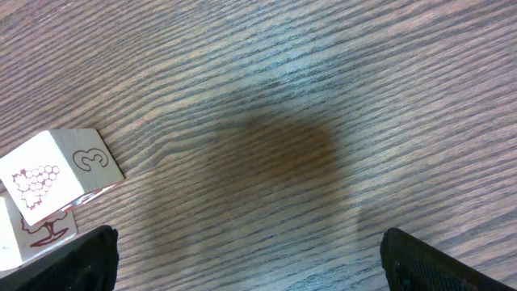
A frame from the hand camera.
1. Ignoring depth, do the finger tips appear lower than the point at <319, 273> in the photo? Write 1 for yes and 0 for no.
0
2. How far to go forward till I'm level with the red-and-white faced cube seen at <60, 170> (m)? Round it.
0.02
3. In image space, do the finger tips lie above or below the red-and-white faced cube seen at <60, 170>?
below
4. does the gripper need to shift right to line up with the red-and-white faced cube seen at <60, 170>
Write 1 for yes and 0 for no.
0
